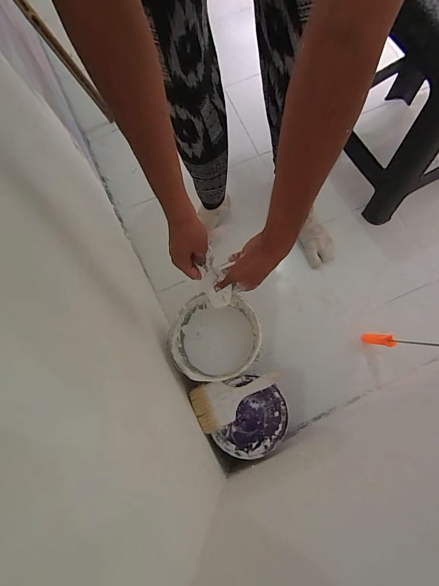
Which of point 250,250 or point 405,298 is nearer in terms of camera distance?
point 250,250

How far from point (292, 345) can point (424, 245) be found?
1.757 feet

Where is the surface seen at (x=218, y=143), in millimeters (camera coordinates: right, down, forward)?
(2, -364, 819)

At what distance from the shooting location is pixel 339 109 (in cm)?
33.6

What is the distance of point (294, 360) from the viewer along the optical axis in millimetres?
887

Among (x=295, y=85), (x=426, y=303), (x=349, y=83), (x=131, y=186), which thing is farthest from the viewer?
(x=131, y=186)

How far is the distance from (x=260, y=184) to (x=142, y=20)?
842 millimetres

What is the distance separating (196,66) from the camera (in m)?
0.637

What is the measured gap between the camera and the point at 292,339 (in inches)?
35.63

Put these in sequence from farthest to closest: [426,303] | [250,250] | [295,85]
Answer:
1. [426,303]
2. [250,250]
3. [295,85]

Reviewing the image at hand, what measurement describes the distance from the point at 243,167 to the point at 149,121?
790 mm

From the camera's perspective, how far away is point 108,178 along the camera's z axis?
114.1cm

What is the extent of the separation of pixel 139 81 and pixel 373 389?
82.9cm

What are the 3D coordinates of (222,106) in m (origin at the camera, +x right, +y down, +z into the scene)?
(0.011, -0.423, 0.767)

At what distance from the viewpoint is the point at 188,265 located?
54.1 cm

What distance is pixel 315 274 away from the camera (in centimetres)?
95.1

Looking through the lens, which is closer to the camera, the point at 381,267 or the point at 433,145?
the point at 433,145

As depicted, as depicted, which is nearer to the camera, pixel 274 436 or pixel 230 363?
pixel 274 436

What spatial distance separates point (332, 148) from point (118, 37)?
0.255 metres

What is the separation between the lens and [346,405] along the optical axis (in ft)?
2.700

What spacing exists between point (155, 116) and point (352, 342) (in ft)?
2.474

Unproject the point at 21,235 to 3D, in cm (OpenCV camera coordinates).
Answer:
(-21.8, -6.1, 37.6)

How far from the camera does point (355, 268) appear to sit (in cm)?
96.4
